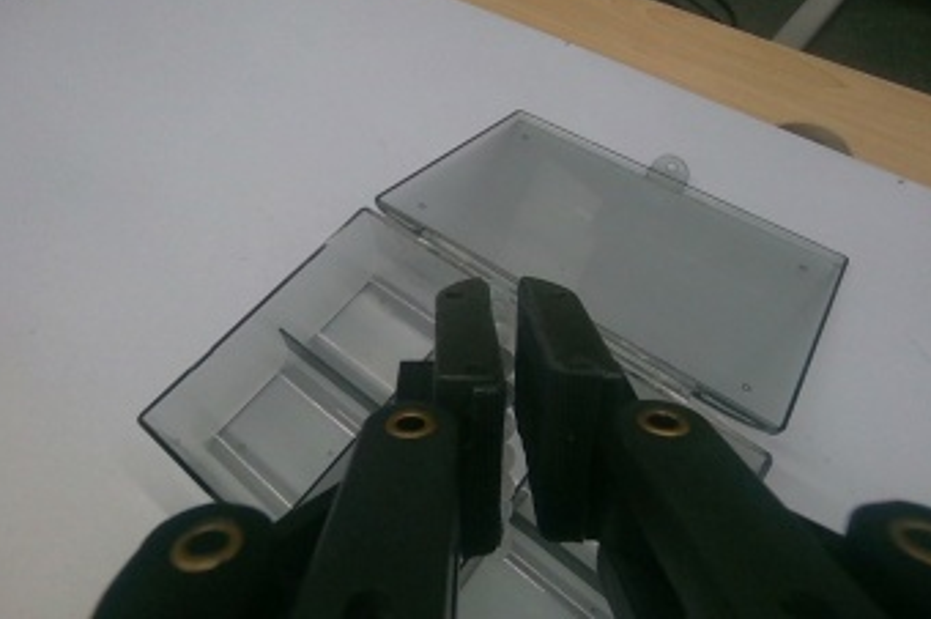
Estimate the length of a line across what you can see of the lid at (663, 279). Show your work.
Actual span ≈ 20.4 cm
Edge pixels: (421, 170), (811, 346)
Apparent span = √((811 − 421)² + (346 − 170)²) = 428 px
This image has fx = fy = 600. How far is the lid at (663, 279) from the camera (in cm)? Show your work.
Distance = focal length × actual span ÷ apparent span = 600 × 20.4 ÷ 428 = 28.6 cm
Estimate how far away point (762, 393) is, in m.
0.241
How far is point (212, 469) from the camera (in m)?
0.246
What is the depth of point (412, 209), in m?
0.311
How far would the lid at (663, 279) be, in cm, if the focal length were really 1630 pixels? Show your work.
Distance = focal length × actual span ÷ apparent span = 1630 × 20.4 ÷ 428 = 77.7 cm
